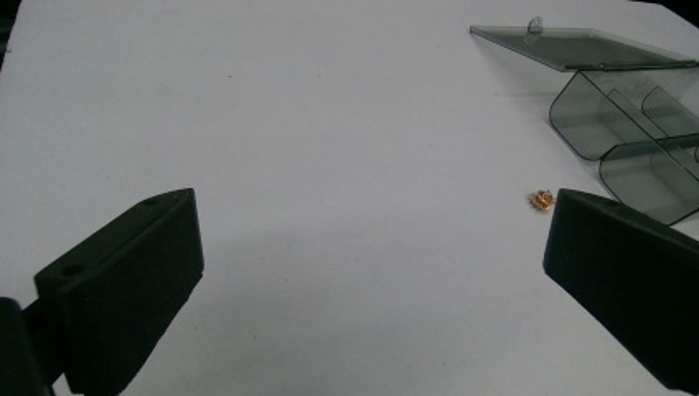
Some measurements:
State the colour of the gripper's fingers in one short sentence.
The gripper's fingers are black.
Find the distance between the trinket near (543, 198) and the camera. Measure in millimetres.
235 millimetres
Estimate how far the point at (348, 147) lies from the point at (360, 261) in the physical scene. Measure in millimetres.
81 millimetres
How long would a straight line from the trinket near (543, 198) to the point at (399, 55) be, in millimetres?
170 millimetres
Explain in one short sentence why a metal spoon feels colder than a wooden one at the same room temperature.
Metal conducts heat away from your hand faster than wood does.
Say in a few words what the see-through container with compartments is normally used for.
Storing and sorting small items
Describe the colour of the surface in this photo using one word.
White
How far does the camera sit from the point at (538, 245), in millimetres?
218 millimetres
